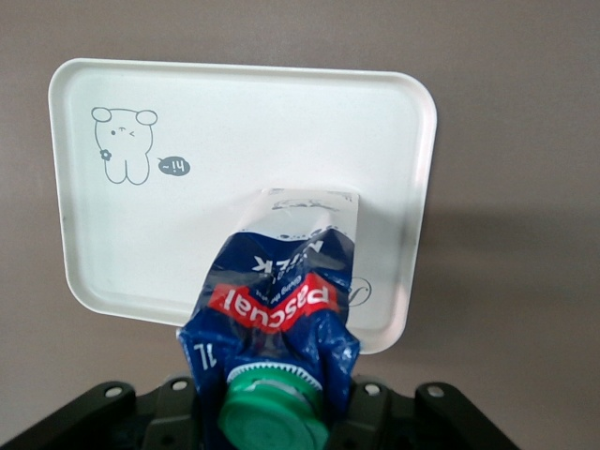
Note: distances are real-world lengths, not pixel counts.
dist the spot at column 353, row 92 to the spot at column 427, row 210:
10.5cm
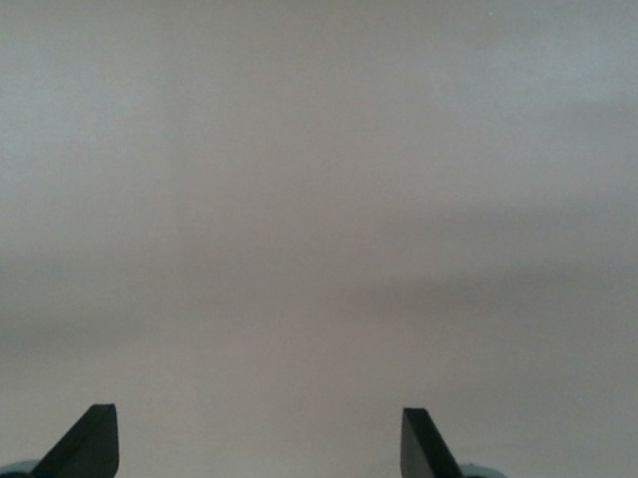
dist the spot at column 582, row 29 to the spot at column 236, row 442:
61.9cm
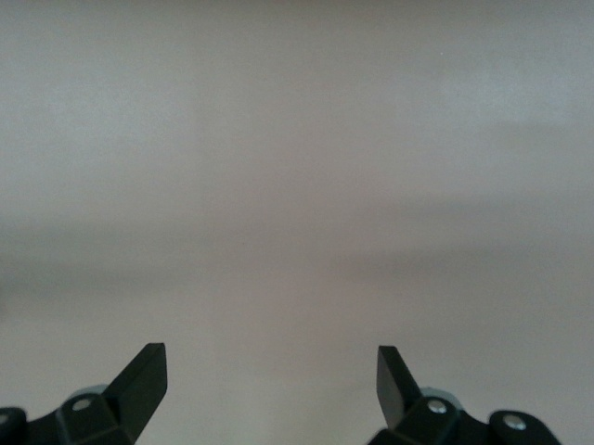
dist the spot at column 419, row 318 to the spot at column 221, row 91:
47.1cm
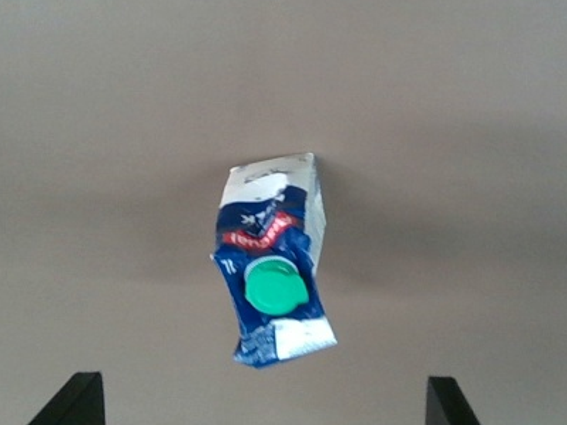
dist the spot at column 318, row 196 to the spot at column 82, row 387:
32.6cm
